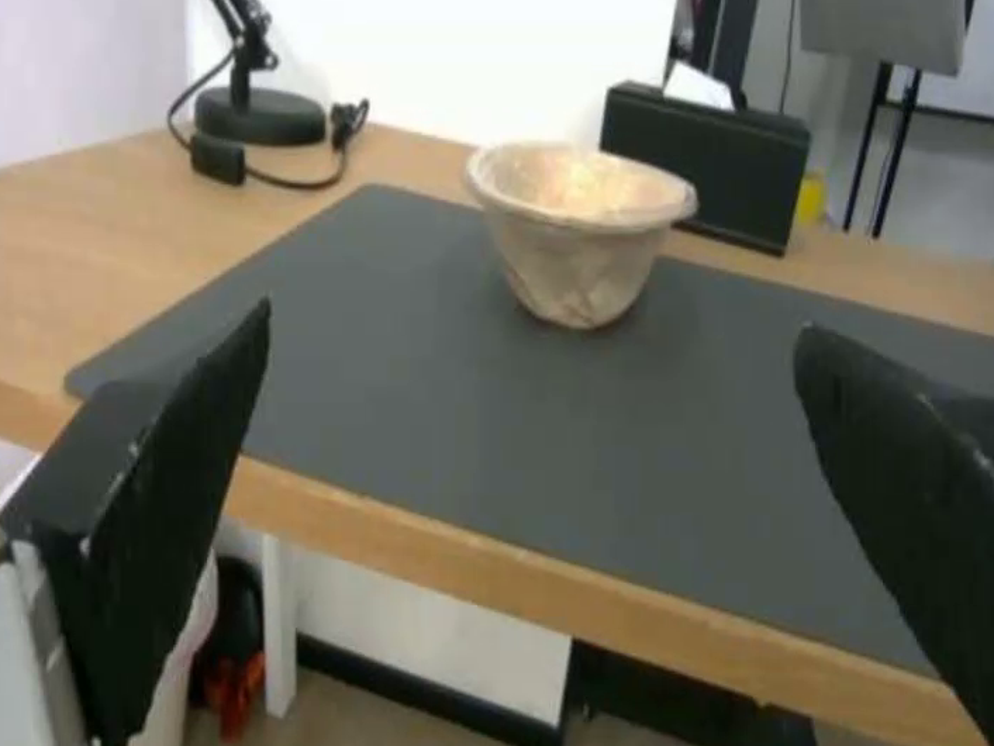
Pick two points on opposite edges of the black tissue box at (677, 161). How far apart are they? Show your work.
Real size ≈ 19.5 cm
Edge pixels: (600, 143), (799, 190)
Size in the image = sqrt((799 - 600)^2 + (190 - 143)^2) = 204 px
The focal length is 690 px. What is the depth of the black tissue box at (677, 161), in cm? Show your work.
Distance from the camera = focal length * real size / size in the image = 690 * 19.5 / 204 = 66.0 cm
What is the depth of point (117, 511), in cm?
8.2
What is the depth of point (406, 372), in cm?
37.9
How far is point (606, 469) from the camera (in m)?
0.332
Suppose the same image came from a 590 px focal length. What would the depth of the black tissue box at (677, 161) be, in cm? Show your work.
Distance from the camera = focal length * real size / size in the image = 590 * 19.5 / 204 = 56.4 cm
